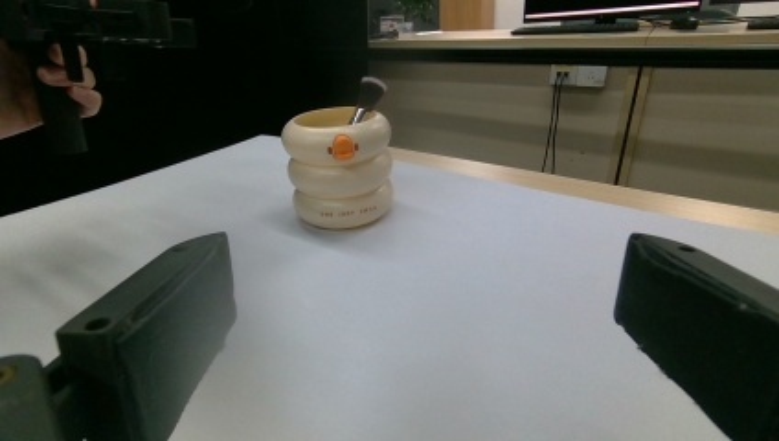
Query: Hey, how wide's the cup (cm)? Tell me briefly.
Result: It measures about 9.4 centimetres.
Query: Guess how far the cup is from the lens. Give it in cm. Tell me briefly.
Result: Estimated at 35.2 centimetres.
